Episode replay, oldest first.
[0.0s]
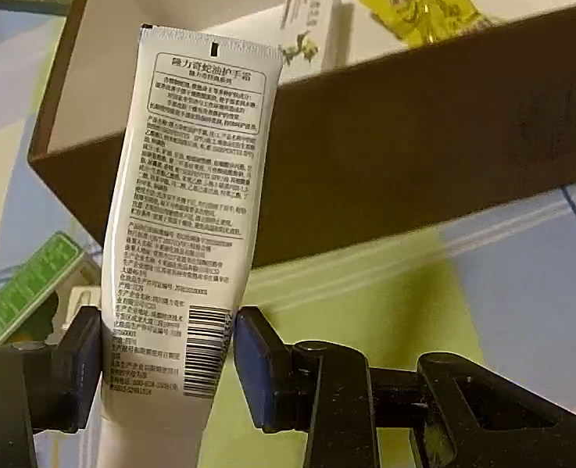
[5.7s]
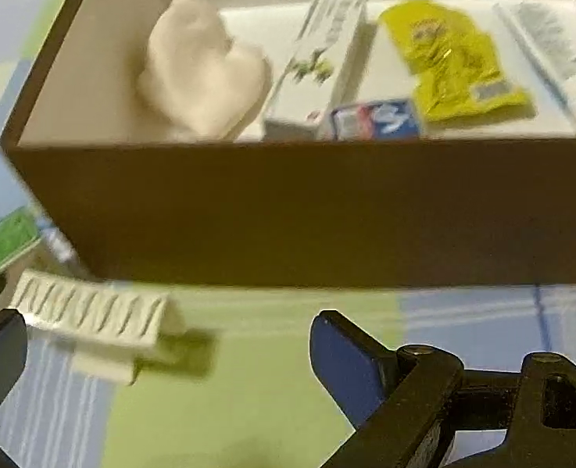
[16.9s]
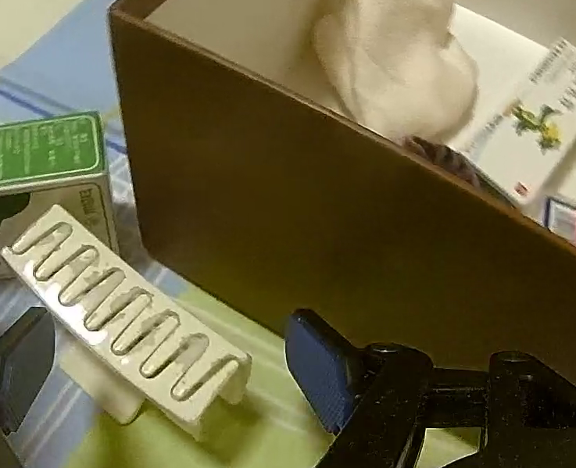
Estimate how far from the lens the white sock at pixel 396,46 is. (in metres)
approximately 0.254 metres

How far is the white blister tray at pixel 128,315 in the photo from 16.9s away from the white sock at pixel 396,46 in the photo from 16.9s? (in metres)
approximately 0.171 metres

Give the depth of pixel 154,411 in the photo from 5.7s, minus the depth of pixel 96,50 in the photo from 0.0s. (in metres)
-0.057 metres

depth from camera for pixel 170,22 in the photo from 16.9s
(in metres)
approximately 0.149 metres

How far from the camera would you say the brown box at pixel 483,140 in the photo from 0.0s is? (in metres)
approximately 0.255 metres

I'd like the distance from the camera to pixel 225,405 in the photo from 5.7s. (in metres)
approximately 0.274 metres

